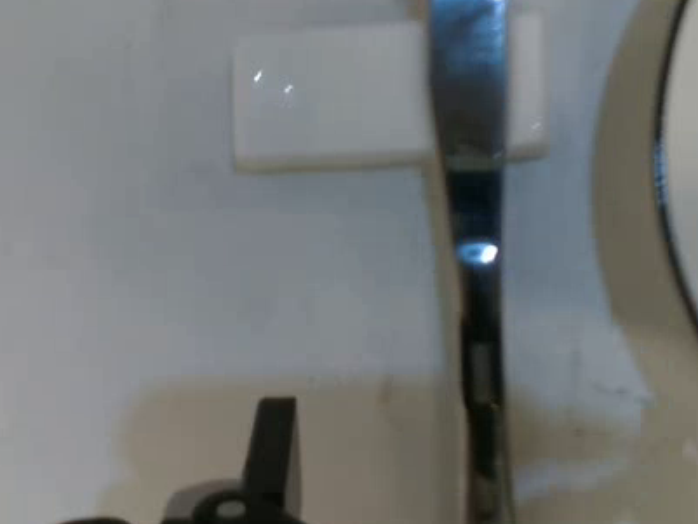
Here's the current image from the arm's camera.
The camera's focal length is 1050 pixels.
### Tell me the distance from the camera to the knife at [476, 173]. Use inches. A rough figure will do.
9

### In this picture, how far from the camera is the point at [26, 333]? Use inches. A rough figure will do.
11

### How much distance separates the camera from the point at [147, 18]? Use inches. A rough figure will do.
11

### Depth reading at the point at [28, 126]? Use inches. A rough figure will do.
11

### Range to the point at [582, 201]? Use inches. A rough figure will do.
10

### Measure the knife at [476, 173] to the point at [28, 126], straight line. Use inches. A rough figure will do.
5

